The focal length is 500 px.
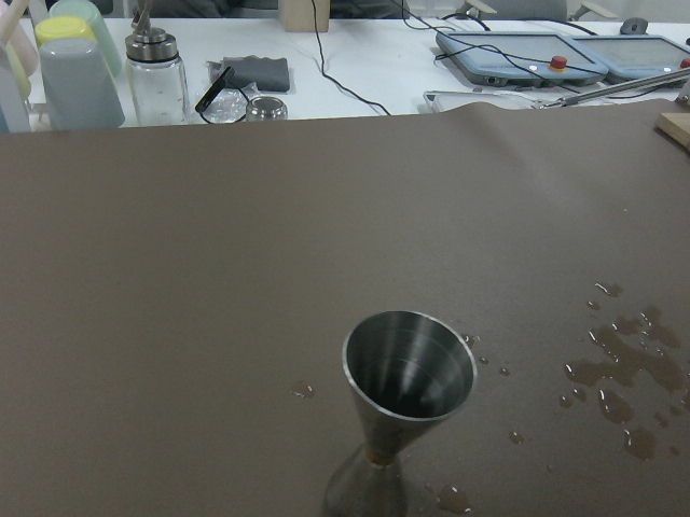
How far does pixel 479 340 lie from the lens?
33.6 cm

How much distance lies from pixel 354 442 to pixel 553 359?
0.486ft

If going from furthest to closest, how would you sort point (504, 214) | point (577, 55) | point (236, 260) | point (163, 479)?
point (577, 55) > point (504, 214) > point (236, 260) > point (163, 479)

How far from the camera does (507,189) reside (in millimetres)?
479

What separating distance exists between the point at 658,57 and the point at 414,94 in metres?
0.617

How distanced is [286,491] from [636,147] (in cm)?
54.3

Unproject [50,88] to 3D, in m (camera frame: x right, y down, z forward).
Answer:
(-0.293, -0.171, 0.495)

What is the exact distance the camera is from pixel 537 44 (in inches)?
40.99

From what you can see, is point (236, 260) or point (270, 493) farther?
point (236, 260)

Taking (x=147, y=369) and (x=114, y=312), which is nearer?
(x=147, y=369)

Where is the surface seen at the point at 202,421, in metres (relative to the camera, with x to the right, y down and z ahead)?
(-0.078, 0.088, 0.274)

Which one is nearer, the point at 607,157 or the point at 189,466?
the point at 189,466

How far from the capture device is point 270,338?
1.049 feet

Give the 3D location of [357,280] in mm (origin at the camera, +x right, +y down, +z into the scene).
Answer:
(9, 14, 367)

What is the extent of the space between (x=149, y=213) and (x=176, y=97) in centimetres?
20.4

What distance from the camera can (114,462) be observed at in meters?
0.252

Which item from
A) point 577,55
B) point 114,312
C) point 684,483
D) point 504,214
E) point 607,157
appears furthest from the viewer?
point 577,55

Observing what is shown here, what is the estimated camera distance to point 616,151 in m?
0.560

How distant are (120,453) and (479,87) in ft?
2.838

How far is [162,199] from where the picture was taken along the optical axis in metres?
0.414

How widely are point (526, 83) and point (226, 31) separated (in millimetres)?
601

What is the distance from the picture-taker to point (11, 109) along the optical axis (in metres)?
0.487

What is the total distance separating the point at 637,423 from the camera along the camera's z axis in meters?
0.300
